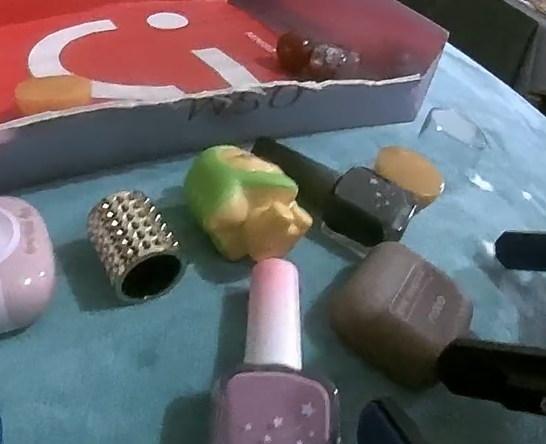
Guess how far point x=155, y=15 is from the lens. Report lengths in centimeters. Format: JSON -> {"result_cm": 33.9}
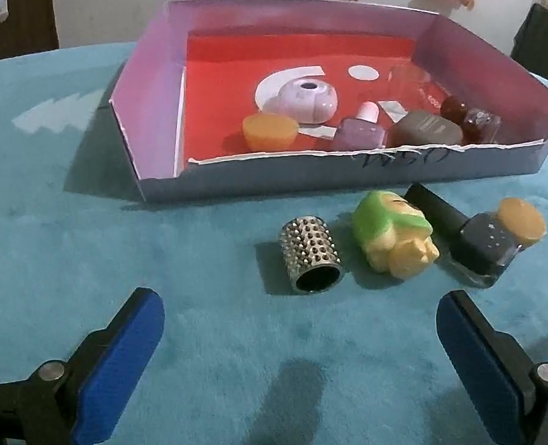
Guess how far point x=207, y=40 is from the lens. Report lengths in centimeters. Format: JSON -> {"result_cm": 33.3}
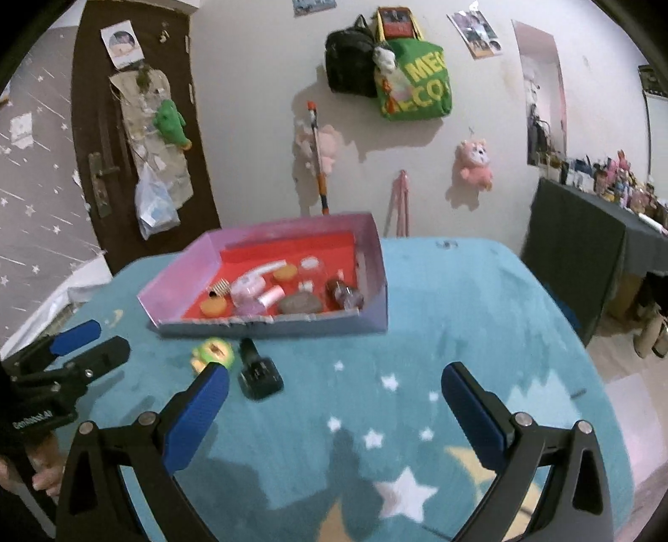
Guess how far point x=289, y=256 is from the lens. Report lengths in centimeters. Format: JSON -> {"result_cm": 45.3}
